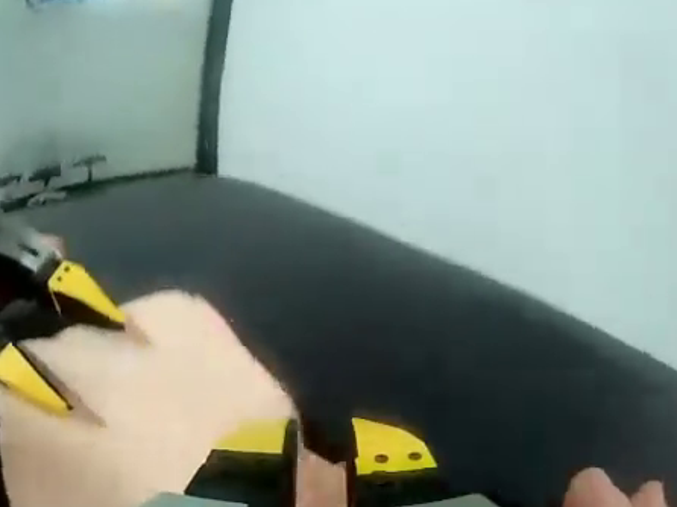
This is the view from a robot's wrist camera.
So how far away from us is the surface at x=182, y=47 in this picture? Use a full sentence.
The z-distance from the camera to the surface at x=182, y=47 is 26.6 inches.

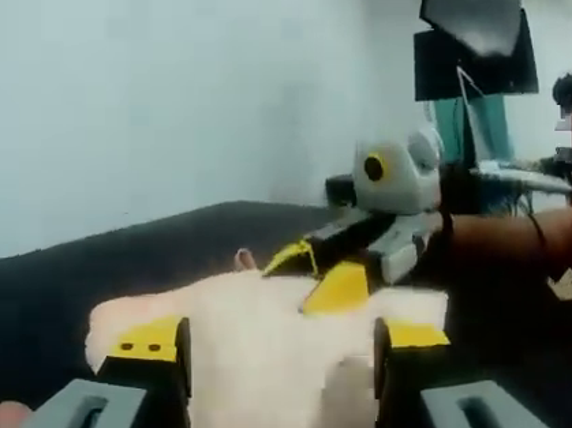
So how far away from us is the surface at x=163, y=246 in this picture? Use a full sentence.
The z-distance from the camera to the surface at x=163, y=246 is 15.8 inches.

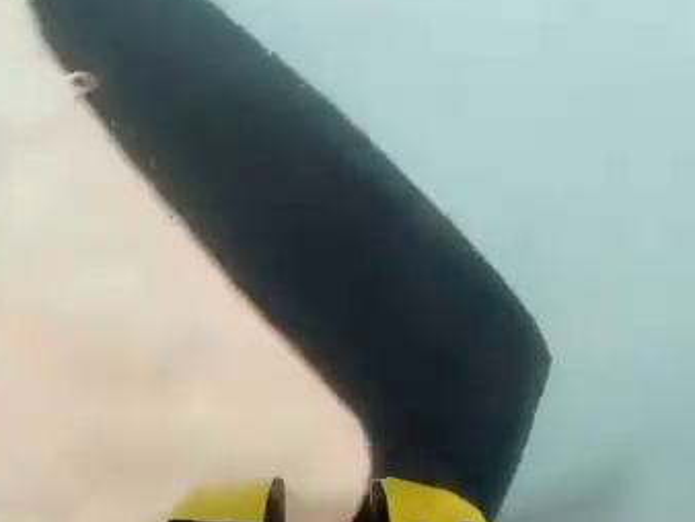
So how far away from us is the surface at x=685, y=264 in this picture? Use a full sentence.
The z-distance from the camera to the surface at x=685, y=264 is 14.3 inches.

